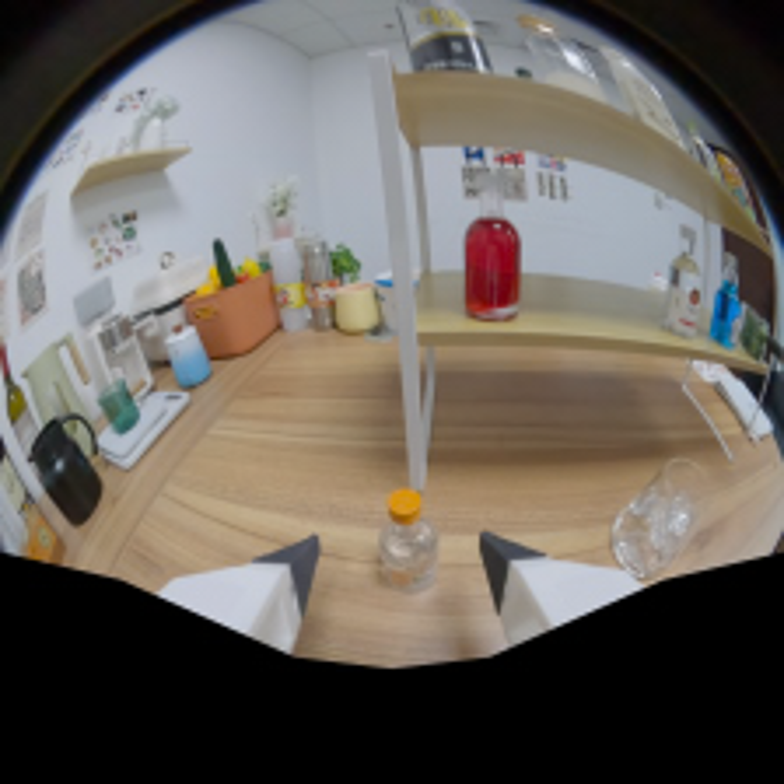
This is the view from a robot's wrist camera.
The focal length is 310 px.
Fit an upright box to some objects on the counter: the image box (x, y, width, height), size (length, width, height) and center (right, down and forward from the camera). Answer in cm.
- clear bottle with orange cap: [378, 490, 60, 102]; [3.6, 2.7, 9.9]; [1.0, 10.4, 17.4] cm

